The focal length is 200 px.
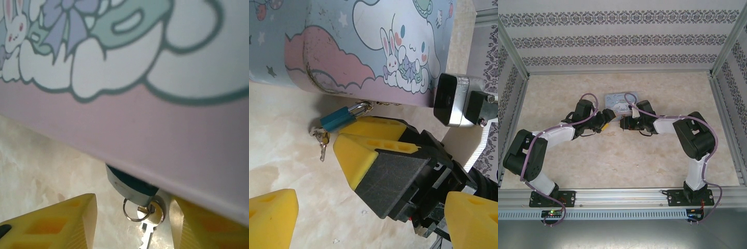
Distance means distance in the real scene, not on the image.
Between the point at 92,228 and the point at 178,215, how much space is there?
0.037 meters

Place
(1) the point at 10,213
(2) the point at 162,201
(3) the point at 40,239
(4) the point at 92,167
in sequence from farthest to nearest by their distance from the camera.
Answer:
(1) the point at 10,213 > (4) the point at 92,167 > (2) the point at 162,201 > (3) the point at 40,239

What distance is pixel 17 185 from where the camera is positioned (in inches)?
8.13

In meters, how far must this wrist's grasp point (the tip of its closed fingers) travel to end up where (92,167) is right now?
0.055

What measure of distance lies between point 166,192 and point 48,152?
0.116 metres

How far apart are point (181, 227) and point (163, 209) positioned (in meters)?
0.033

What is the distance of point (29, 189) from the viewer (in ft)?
0.626

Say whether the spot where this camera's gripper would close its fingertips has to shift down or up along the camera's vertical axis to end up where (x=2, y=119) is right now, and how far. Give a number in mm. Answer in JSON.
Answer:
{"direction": "up", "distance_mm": 43}

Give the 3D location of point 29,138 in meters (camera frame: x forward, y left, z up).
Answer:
(0.202, 0.092, -0.014)

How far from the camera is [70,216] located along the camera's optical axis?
70 mm

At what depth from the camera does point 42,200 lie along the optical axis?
0.175m

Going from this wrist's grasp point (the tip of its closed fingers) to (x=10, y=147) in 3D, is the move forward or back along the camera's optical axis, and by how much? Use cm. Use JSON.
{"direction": "forward", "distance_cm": 13.5}

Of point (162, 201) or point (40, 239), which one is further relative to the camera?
point (162, 201)

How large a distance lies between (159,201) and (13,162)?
175mm

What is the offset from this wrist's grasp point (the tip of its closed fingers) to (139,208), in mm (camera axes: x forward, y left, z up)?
(18, -4, -10)

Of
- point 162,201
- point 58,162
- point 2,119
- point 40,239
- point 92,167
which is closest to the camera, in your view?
point 40,239

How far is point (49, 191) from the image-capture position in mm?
170

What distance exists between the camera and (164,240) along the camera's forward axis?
10.1 cm

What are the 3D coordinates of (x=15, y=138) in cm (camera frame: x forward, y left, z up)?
(22.2, 11.7, -1.5)

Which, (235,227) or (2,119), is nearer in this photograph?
(235,227)

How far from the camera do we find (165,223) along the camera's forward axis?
102 mm

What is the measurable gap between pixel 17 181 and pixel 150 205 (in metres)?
0.158

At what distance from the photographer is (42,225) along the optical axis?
71 millimetres

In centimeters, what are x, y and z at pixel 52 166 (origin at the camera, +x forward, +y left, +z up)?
(17.1, 6.0, -3.5)

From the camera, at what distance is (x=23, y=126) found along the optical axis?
0.215 metres

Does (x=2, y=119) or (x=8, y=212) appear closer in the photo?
(x=8, y=212)

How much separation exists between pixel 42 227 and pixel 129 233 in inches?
2.35
